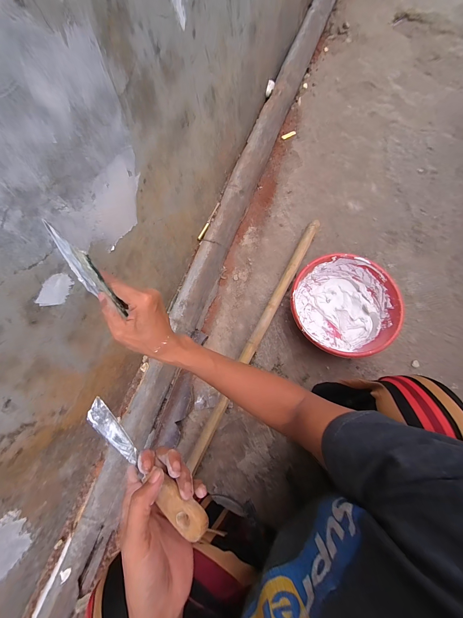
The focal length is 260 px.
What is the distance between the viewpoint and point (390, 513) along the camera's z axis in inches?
8.01

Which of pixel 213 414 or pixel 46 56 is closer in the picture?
pixel 46 56

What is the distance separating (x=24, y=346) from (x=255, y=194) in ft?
2.409

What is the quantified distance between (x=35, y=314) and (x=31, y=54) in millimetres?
255

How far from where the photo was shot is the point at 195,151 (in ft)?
1.867

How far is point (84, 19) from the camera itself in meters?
0.262

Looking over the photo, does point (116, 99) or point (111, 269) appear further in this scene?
point (111, 269)

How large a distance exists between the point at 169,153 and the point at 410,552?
0.588m

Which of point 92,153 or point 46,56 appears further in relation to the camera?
point 92,153

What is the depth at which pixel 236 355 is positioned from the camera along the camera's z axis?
0.690 meters

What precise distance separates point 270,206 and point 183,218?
33.4 cm

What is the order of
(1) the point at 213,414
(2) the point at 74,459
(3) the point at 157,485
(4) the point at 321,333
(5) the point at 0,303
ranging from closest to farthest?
(3) the point at 157,485 → (5) the point at 0,303 → (2) the point at 74,459 → (1) the point at 213,414 → (4) the point at 321,333

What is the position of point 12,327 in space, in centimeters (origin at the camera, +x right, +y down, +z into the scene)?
(-24.6, 2.1, 29.6)

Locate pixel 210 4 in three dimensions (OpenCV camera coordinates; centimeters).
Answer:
(-3.7, -51.8, 44.7)

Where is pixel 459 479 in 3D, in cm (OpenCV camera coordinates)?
(15.5, 11.6, 17.8)

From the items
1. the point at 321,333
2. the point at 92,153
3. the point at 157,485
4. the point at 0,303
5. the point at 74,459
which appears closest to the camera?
the point at 157,485

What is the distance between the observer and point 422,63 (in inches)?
40.05

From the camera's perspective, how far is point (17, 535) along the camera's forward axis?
41.8 centimetres

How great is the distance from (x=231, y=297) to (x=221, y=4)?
586 millimetres

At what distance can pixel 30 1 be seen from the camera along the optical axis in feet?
0.719

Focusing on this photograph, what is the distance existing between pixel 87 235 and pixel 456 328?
0.880 m

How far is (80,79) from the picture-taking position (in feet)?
0.914

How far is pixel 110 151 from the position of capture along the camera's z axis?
1.134 feet
